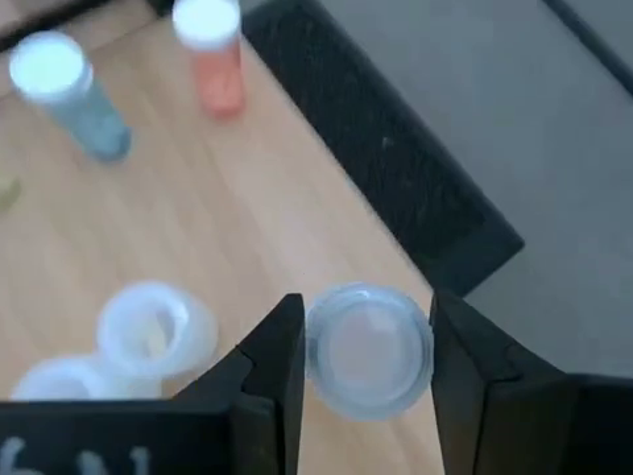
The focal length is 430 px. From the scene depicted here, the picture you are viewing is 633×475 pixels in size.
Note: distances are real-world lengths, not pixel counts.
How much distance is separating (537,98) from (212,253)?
2.967ft

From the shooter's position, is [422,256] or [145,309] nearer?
[145,309]

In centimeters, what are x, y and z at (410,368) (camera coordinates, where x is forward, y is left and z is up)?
(8.6, -1.9, -2.7)

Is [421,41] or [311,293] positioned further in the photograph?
[421,41]

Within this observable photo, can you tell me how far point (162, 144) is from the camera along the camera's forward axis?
0.225 m

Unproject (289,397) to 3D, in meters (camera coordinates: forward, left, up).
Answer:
(0.072, 0.005, -0.027)

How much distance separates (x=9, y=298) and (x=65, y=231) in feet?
0.130

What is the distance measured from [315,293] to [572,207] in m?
0.785

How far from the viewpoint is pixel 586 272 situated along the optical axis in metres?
0.775

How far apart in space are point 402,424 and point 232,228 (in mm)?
123

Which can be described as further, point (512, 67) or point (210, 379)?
point (512, 67)

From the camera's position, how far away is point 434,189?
65.4cm

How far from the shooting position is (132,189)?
0.216 metres

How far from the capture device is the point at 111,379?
0.464 ft

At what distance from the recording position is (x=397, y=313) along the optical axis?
0.305 ft

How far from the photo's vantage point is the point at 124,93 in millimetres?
231

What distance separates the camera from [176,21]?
0.178 meters

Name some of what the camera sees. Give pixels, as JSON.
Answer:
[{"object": "clear-capped bottle", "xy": [369, 346]}]
